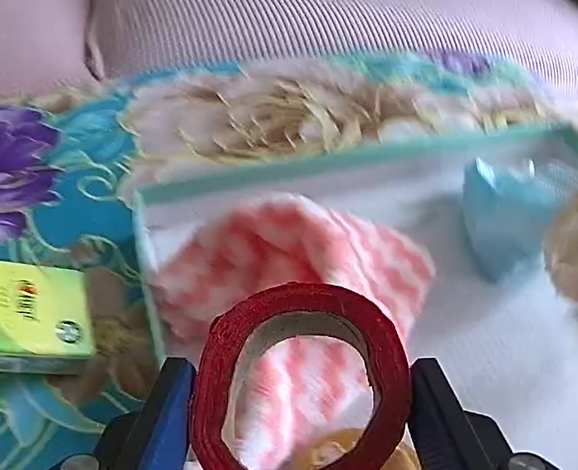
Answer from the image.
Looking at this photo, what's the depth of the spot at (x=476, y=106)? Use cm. 37.9
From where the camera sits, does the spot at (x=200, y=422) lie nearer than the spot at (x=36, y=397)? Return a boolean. true
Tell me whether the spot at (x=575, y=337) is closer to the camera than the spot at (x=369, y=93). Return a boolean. true
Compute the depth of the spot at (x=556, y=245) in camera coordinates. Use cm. 17.9
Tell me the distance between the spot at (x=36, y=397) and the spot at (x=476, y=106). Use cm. 36.1
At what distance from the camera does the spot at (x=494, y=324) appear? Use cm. 23.4
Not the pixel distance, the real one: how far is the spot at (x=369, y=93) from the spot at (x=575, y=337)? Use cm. 23.5
